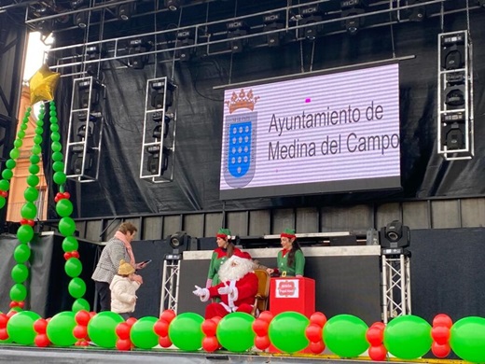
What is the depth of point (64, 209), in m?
7.932
